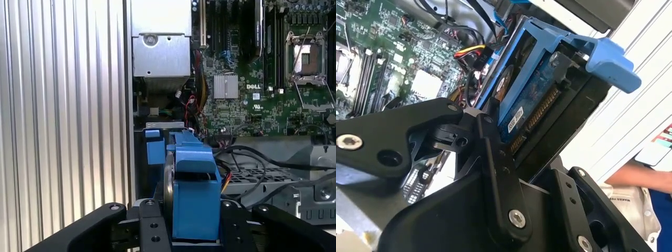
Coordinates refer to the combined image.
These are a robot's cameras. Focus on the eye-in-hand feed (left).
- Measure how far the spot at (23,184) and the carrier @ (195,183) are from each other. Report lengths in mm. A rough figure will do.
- Somewhere around 411mm.
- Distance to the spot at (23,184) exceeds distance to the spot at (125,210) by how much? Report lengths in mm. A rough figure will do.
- 280mm more distance.
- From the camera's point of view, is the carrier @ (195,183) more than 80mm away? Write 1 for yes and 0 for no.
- 1
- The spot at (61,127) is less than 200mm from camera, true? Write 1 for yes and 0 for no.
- 0
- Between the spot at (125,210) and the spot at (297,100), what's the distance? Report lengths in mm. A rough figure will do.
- roughly 396mm
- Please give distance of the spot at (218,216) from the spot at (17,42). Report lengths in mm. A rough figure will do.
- About 446mm.
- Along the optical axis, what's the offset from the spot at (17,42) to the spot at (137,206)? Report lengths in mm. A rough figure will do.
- Depth difference is -253mm.
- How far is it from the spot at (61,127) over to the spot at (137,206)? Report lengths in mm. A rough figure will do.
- roughly 326mm
